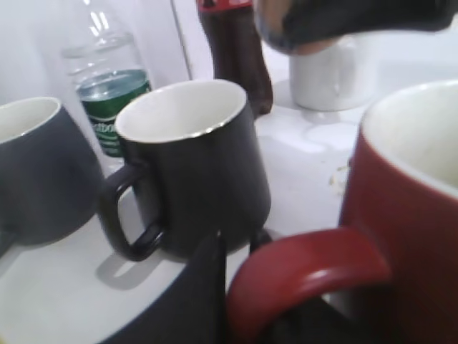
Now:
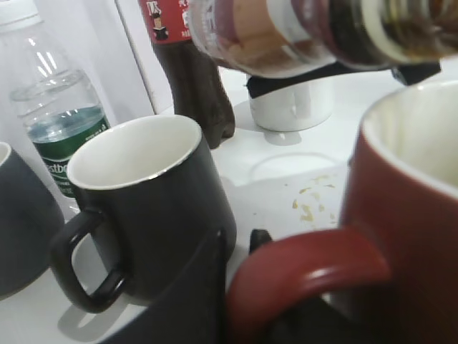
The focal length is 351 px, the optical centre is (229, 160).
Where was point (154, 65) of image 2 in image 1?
[196, 37]
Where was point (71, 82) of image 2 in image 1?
[120, 43]
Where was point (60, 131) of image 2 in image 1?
[107, 91]
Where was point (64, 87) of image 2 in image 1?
[113, 47]
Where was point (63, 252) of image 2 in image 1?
[110, 199]
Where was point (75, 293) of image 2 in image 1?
[118, 240]
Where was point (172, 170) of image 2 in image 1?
[215, 131]
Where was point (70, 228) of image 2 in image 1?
[116, 178]
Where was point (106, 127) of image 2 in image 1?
[149, 90]
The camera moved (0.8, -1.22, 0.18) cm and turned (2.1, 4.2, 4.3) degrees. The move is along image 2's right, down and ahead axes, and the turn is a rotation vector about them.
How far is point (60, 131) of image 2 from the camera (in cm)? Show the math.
Match in image 1: (107, 91)
Lens distortion: small
With the camera's turn undone = (107, 91) rotated by (-2.1, -4.2, -4.3) degrees = (74, 113)
Disparity in y = 113 - 131 = -18 px
Pixels from centre = 113 - 160 = -47 px
Depth = (focal length * move down - pixels from centre * move ahead) / disparity = (351 * (-1.22) - (-47) * 0.18) / (-18) = (-428.22 - (-8.46)) / (-18) = -419.76 / (-18) = 23.3 cm
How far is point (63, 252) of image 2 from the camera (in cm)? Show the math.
Match in image 1: (110, 199)
Lens distortion: small
With the camera's turn undone = (110, 199) rotated by (-2.1, -4.2, -4.3) degrees = (84, 223)
Disparity in y = 223 - 252 = -29 px
Pixels from centre = 223 - 160 = 63 px
Depth = (focal length * move down - pixels from centre * move ahead) / disparity = (351 * (-1.22) - 63 * 0.18) / (-29) = (-428.22 - 11.34) / (-29) = -439.56 / (-29) = 15.2 cm
